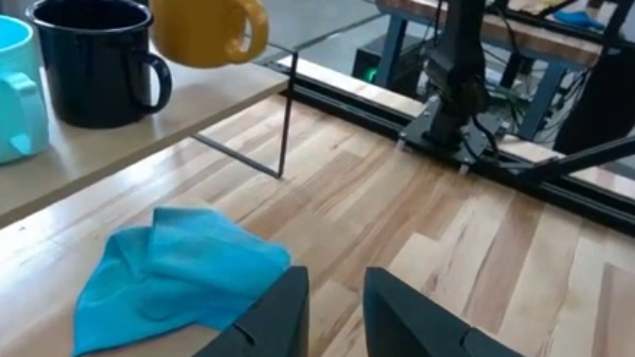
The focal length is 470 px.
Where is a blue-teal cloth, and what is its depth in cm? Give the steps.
Position in the image: (186, 269)
Edges: (83, 290), (285, 250)
Size in pixels = sqrt((285 - 83)^2 + (290 - 250)^2) = 206 px
Real size: about 19.9 cm
Distance from the camera = focal length * real size / size in pixels = 470 * 19.9 / 206 = 45.4 cm
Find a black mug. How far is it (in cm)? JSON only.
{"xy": [100, 59], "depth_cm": 37.6}
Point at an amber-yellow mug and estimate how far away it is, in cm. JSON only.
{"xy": [205, 3], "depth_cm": 43.1}
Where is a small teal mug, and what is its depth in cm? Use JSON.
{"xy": [0, 130], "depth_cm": 33.0}
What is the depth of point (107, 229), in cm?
53.0
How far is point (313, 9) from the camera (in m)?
4.217
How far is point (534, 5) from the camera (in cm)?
165.8
